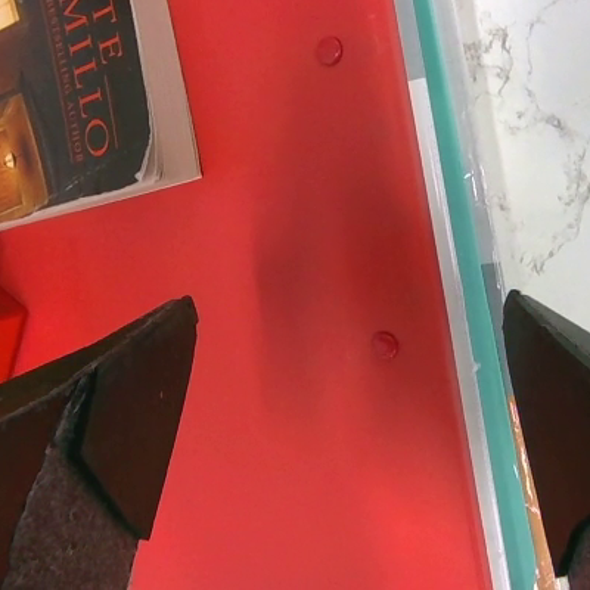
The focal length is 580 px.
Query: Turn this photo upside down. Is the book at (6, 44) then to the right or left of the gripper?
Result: right
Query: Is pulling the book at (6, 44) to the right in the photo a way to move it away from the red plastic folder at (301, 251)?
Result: no
